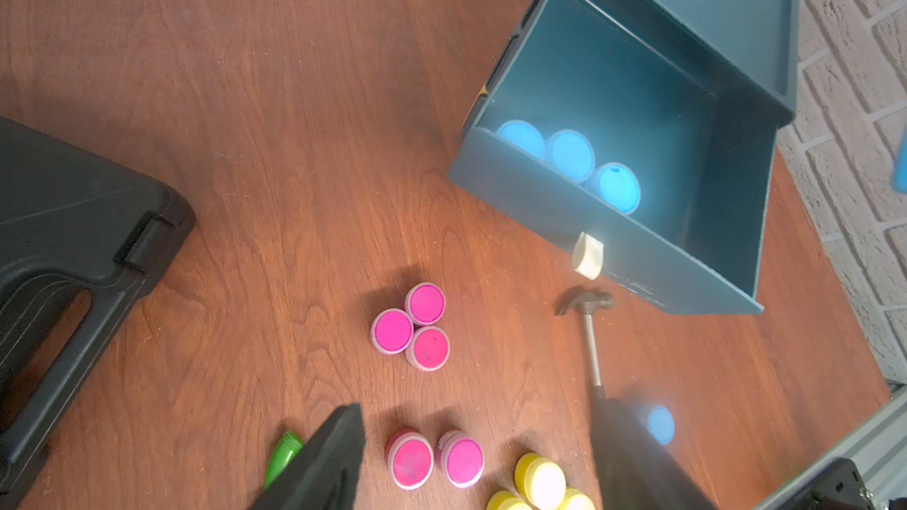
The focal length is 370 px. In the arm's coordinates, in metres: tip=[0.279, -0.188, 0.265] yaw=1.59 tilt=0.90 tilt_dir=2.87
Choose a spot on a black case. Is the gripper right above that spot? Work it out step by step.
Black case: pixel (71, 224)
Spot straight below the gripper: (379, 375)
Error right in the image ≈ -0.199 m
Error up in the image ≈ 0.085 m
Image right, in the arm's axes = (cos(yaw), sin(yaw)) = (cos(1.59), sin(1.59)) = (-0.019, 1.000)
Image up, in the arm's axes = (-sin(yaw), cos(yaw)) = (-1.000, -0.019)
Move = error right * image right + error up * image up = -0.199 * (-0.019, 1.000) + 0.085 * (-1.000, -0.019) = (-0.081, -0.201) m
Target = tip + move = (0.279, -0.188) + (-0.081, -0.201) = (0.198, -0.389) m
Distance to move = sqrt((-0.081)^2 + (-0.201)^2) = 0.217 m
Lined up (within 0.02 m)? 0.217 >= 0.02, so no
